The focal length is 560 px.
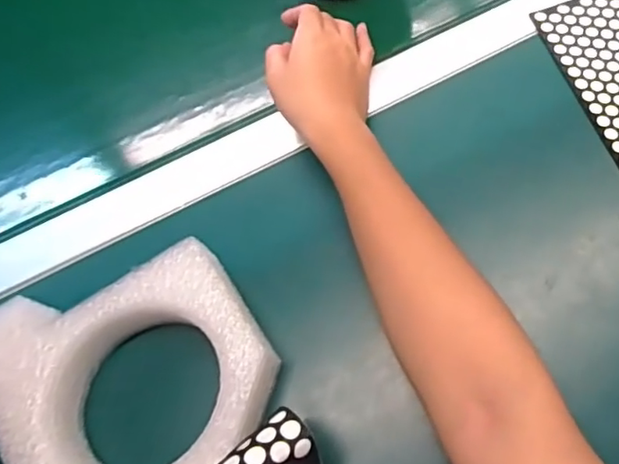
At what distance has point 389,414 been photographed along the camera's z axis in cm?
36.8

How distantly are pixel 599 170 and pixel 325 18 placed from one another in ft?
0.787

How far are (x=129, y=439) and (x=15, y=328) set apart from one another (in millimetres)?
99

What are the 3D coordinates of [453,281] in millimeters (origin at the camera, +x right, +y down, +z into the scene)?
(87, 29, 323)

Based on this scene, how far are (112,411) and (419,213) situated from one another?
0.241 meters

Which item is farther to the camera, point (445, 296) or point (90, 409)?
point (90, 409)

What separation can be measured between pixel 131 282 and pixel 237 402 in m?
0.105

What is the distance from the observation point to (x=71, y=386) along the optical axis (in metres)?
0.391

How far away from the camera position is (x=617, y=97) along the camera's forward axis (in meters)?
0.399

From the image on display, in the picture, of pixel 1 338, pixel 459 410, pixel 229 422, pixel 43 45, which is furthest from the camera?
pixel 43 45

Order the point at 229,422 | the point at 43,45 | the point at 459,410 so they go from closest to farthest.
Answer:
1. the point at 459,410
2. the point at 229,422
3. the point at 43,45

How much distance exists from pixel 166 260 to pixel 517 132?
26.5cm

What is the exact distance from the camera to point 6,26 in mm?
885

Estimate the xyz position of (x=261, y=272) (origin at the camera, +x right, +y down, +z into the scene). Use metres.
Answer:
(-0.028, 0.029, 0.419)

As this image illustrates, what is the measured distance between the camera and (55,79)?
0.975 metres

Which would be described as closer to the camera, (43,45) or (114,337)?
(114,337)

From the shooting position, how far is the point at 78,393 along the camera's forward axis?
397 mm

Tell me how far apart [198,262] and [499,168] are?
0.220 meters

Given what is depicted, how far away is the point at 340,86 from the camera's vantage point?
0.412m

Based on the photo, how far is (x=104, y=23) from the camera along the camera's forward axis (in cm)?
94.3

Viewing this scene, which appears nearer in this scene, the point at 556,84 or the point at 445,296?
the point at 445,296

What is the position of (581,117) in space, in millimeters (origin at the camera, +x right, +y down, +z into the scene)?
(210, -89, 398)

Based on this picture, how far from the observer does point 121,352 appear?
16.48 inches
